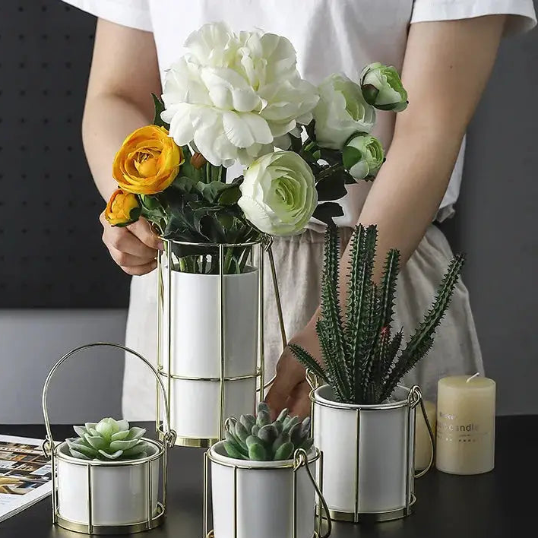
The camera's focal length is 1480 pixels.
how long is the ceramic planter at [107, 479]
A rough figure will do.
0.15 meters
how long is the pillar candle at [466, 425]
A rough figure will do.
0.08 meters
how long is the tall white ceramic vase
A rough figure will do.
0.14 meters
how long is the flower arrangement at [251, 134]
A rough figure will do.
0.24 meters
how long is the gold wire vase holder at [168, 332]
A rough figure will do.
0.17 meters
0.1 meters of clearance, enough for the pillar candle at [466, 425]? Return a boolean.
true
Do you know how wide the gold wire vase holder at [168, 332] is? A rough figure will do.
0.11 meters
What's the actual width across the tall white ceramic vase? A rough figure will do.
0.08 meters
